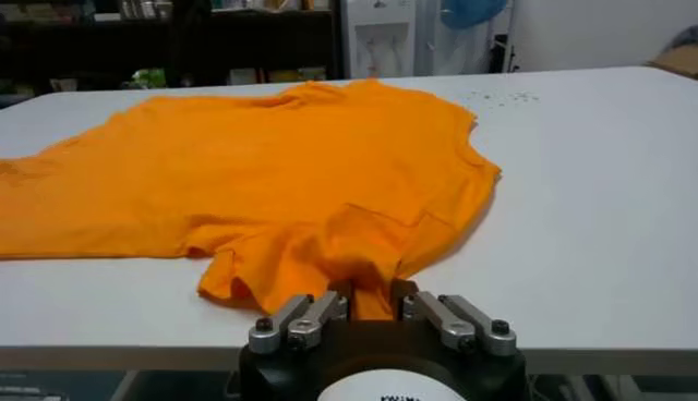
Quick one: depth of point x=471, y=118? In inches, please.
Approximately 17.8 in.
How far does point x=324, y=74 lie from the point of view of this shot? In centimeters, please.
I'd say 191.6 cm.
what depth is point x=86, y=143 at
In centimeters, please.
Point x=86, y=143 sits about 45.7 cm away.
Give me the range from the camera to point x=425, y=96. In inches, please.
Point x=425, y=96 sits about 20.8 in away.
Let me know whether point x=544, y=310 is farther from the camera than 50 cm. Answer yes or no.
No
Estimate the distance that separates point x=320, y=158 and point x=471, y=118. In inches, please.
I'd say 8.1 in.
